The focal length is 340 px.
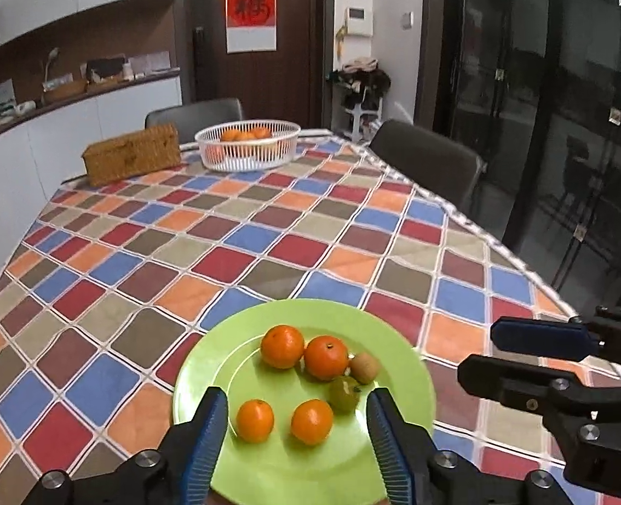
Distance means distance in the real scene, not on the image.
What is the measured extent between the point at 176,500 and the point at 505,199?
1.751 meters

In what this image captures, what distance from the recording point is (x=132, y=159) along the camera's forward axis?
0.748 m

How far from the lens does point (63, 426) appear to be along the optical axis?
22.3 centimetres

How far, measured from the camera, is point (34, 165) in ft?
4.396

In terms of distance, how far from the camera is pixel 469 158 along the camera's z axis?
0.619m

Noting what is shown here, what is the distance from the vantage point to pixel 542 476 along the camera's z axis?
2.35 inches

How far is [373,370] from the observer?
0.276 m

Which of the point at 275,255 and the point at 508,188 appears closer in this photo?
the point at 275,255

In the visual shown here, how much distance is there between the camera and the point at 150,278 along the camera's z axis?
0.414 m

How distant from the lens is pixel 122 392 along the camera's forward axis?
26.5 cm

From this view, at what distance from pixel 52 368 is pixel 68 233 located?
0.363 meters

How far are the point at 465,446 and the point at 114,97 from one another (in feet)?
6.394

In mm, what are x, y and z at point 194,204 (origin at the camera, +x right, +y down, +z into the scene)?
(-216, -96, 606)

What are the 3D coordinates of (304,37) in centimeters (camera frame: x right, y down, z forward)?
(-2.3, -153.4, 203.1)

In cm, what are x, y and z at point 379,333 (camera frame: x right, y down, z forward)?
(6.8, 7.7, 31.9)

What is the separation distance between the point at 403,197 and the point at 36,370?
26.23 inches

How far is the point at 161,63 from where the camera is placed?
63.77 inches

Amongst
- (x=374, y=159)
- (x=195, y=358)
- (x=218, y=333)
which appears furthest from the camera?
(x=374, y=159)

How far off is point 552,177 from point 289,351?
141.0 centimetres

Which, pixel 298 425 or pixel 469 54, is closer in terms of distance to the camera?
pixel 298 425

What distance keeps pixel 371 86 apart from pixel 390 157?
134.2 cm

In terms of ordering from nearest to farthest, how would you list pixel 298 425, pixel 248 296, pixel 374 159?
pixel 298 425 < pixel 248 296 < pixel 374 159

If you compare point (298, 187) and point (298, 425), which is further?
point (298, 187)
